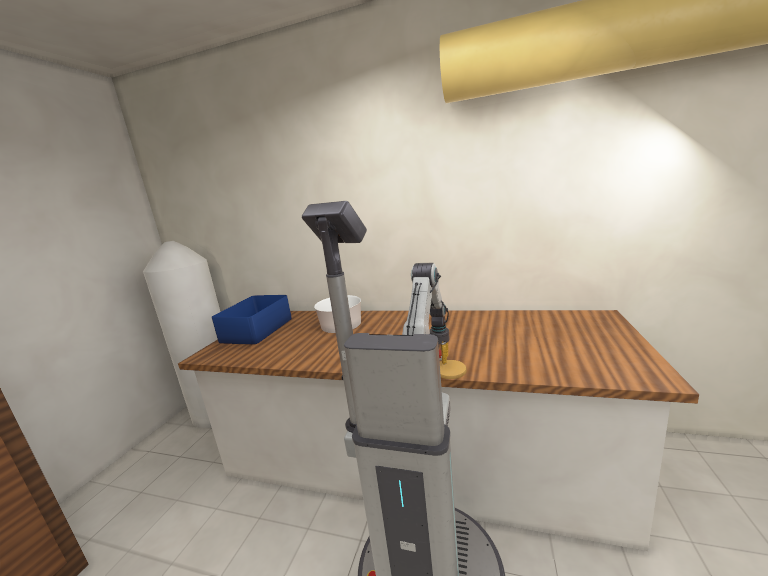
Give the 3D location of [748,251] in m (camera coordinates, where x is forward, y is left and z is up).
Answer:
(1.736, -1.889, 0.189)

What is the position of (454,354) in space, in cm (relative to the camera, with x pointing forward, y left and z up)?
(164.9, -34.7, -32.7)

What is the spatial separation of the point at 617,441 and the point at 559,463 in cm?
25.7

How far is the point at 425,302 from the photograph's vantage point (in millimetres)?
1167

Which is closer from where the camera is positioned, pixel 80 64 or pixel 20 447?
pixel 20 447

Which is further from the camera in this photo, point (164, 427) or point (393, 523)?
point (164, 427)

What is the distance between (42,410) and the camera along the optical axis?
2.05m

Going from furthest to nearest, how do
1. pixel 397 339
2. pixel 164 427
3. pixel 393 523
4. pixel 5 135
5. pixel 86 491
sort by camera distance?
pixel 164 427 → pixel 86 491 → pixel 5 135 → pixel 393 523 → pixel 397 339

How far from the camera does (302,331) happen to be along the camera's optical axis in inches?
84.70

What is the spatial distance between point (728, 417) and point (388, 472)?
2327 millimetres

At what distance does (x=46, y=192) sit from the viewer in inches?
82.50

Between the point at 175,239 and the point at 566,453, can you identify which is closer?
the point at 566,453

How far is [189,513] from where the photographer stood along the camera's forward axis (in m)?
1.95

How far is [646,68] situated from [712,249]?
992mm

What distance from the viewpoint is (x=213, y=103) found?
2.31m

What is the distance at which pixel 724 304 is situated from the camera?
6.024 ft

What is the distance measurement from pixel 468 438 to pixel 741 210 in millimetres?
1792

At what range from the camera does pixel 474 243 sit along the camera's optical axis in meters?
2.11

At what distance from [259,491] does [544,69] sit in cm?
273.6

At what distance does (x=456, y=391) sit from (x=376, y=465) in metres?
0.68

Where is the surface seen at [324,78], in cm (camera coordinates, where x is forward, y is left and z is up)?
(206.0, 36.6, 128.9)

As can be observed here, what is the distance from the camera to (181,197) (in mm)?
2628

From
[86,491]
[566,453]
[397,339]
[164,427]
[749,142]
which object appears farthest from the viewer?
[164,427]
